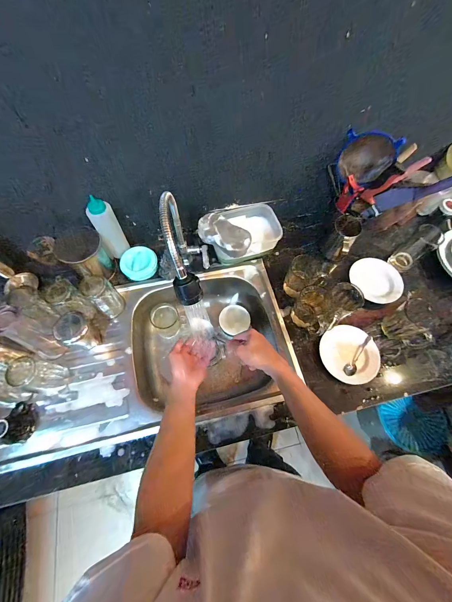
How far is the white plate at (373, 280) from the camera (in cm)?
73.1
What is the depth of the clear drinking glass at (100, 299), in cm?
65.4
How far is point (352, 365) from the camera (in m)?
0.63
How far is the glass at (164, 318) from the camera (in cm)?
75.5
